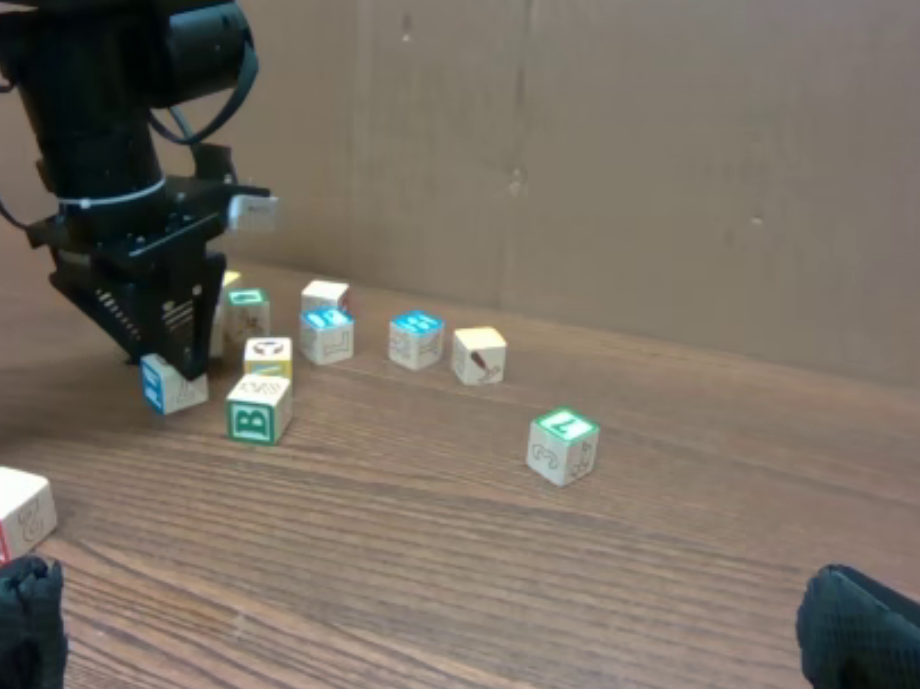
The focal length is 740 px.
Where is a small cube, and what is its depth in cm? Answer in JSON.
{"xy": [5, 515], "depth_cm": 33.0}
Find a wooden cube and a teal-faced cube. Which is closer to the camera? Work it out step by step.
Wooden cube: at (261, 397), depth ≈ 43.6 cm
Teal-faced cube: at (418, 332), depth ≈ 53.0 cm
Depths: 43.6 < 53.0
Answer: wooden cube
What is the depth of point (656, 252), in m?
0.595
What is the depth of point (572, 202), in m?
0.602
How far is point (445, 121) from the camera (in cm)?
61.2
